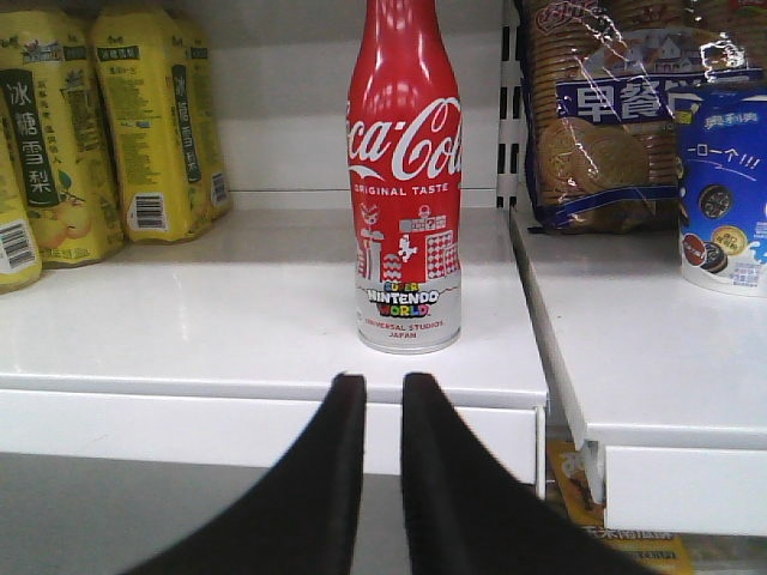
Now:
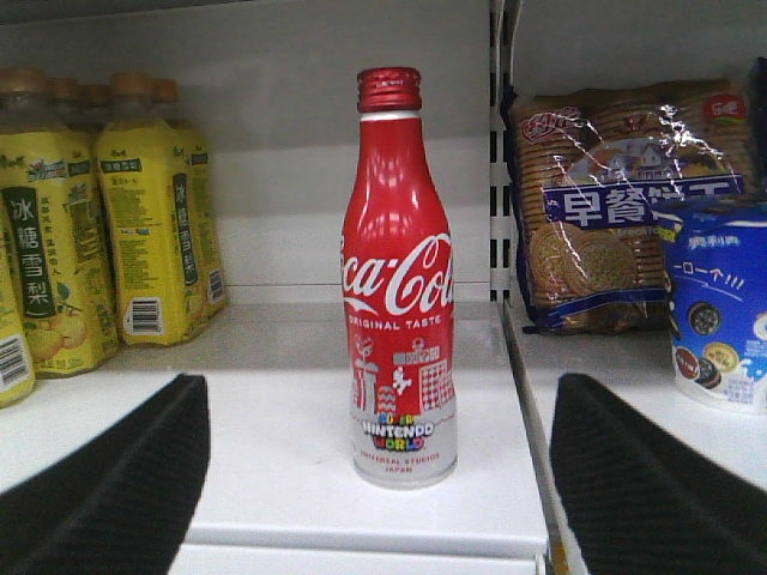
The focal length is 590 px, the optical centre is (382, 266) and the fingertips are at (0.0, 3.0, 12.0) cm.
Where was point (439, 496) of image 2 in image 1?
[442, 360]
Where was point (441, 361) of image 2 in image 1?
[447, 230]
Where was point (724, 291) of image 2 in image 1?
[738, 172]
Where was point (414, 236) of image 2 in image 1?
[422, 97]
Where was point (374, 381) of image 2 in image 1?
[379, 249]
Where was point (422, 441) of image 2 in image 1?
[426, 308]
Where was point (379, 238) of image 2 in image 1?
[386, 99]
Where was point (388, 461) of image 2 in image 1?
[393, 327]
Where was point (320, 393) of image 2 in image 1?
[325, 281]
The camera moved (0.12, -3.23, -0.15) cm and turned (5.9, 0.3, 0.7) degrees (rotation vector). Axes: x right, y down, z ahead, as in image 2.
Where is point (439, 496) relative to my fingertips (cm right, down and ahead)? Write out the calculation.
Same point in image 1: (442, 360)
Lens distortion: small
With the camera's turn undone = (442, 360) rotated by (-5.9, -0.3, -0.7) degrees = (442, 423)
Shift in y = 423 - 496 = -73 px
Pixels from centre = 423 - 266 = 157 px
Depth = (focal length · move down - pixels from centre · move ahead) / shift = (590 · (-3.23) - 157 · (-0.15)) / (-73) = (-1905.7 - (-23.55)) / (-73) = -1882.15 / (-73) = 25.8 cm
Right of the camera = (x - centre x) · depth / focal length = (439 - 382) · 25.8 / 590 = 2.5 cm
Down from the camera = (y - centre y) · depth / focal length = (496 - 266) · 25.8 / 590 = 10.1 cm
From the fingertips = (right, down, depth) - fingertips = (2.5, 10.1, 25.8) - (0.0, 3.0, 12.0) = (2.5, 7.1, 13.8) cm
Is that point where the fingertips would close? no
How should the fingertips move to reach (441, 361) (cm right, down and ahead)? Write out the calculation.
Same point in image 1: (447, 230)
Lens distortion: small
With the camera's turn undone = (447, 230) rotated by (-5.9, -0.3, -0.7) degrees = (444, 290)
Shift in y = 290 - 361 = -71 px
Pixels from centre = 290 - 266 = 24 px
Depth = (focal length · move down - pixels from centre · move ahead) / shift = (590 · (-3.23) - 24 · (-0.15)) / (-71) = (-1905.7 - (-3.6)) / (-71) = -1902.1 / (-71) = 26.8 cm
Right of the camera = (x - centre x) · depth / focal length = (441 - 382) · 26.8 / 590 = 2.7 cm
Down from the camera = (y - centre y) · depth / focal length = (361 - 266) · 26.8 / 590 = 4.3 cm
From the fingertips = (right, down, depth) - fingertips = (2.7, 4.3, 26.8) - (0.0, 3.0, 12.0) = (2.7, 1.3, 14.8) cm
Is that point where the fingertips would close? no
